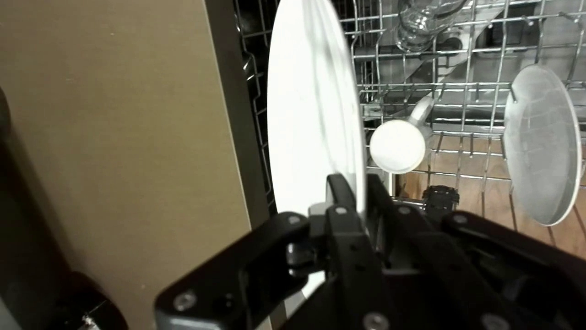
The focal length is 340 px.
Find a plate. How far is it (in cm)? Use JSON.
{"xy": [542, 129], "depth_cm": 43.0}
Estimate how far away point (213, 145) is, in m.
0.360
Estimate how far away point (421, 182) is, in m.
0.648
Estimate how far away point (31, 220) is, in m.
0.701
